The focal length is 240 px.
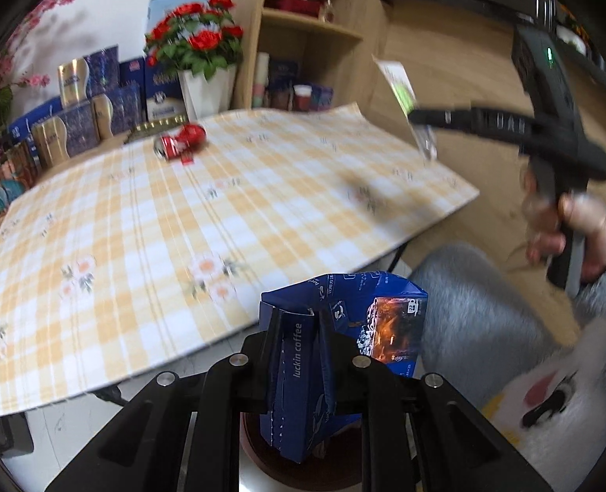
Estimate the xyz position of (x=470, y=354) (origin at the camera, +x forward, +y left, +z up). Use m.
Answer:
(0.224, -0.209, -0.133)

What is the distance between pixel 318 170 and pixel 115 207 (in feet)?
1.191

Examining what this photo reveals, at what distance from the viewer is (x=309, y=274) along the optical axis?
26.3cm

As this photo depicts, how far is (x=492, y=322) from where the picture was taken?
220 mm

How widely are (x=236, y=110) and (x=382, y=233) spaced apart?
1.984ft

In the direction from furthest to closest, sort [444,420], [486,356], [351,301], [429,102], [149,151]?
1. [429,102]
2. [149,151]
3. [486,356]
4. [351,301]
5. [444,420]

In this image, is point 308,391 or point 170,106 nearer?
point 308,391

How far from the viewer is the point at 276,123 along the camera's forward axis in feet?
2.031

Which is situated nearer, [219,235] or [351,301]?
[351,301]

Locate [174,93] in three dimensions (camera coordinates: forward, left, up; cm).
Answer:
(64.9, 45.8, 55.5)

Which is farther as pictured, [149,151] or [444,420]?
[149,151]

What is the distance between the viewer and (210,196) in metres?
0.334

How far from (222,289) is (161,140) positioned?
1.087 ft

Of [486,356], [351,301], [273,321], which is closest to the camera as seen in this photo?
[273,321]

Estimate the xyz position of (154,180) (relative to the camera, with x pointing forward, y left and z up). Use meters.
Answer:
(0.347, 0.255, 0.115)

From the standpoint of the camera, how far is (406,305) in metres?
0.165

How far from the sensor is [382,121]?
84.7 cm

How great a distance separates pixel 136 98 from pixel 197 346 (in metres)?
0.808

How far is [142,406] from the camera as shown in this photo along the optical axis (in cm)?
4.7

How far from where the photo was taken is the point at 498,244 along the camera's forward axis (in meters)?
0.625

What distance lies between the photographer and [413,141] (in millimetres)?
775

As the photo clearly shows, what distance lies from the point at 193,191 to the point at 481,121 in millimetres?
366

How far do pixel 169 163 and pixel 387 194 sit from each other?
417 mm
